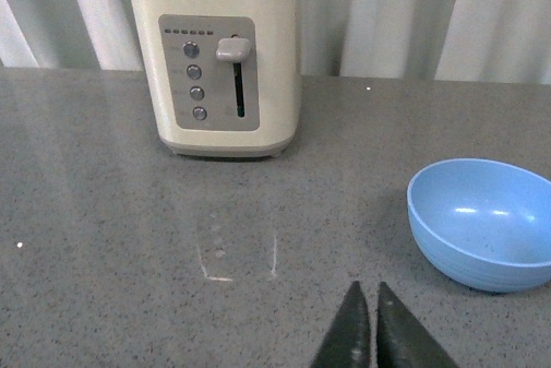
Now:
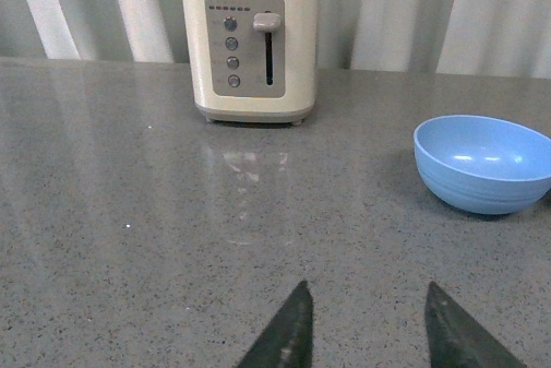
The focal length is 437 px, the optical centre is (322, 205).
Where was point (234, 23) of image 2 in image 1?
[195, 49]
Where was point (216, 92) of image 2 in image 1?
[180, 125]
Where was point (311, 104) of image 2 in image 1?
[291, 134]
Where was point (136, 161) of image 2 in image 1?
[87, 212]
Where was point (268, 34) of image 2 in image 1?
[236, 63]
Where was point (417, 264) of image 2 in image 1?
hidden
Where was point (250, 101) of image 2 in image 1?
[220, 134]
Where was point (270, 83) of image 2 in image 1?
[241, 115]
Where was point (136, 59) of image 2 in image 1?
[103, 67]
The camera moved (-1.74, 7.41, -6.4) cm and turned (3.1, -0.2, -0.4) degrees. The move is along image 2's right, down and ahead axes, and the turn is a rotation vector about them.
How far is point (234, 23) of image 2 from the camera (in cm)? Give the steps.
Match in image 1: (195, 49)
Lens distortion: small
Without the rotation = (195, 49) rotated by (-3.1, 0.2, 0.4) degrees = (200, 74)
Shift in y = 74 - 23 = 51 px
Pixels from centre = 74 - 205 = -131 px
Depth = (focal length * move down - pixels from centre * move ahead) / shift = (437 * 7.41 - (-131) * (-6.4)) / 51 = (3238.17 - 838.4) / 51 = 2399.77 / 51 = 47.1 cm
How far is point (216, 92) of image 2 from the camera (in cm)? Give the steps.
Match in image 1: (180, 125)
Lens distortion: small
Without the rotation = (180, 125) rotated by (-3.1, 0.2, 0.4) degrees = (183, 148)
Shift in y = 148 - 92 = 56 px
Pixels from centre = 148 - 205 = -57 px
Depth = (focal length * move down - pixels from centre * move ahead) / shift = (437 * 7.41 - (-57) * (-6.4)) / 56 = (3238.17 - 364.8) / 56 = 2873.37 / 56 = 51.3 cm
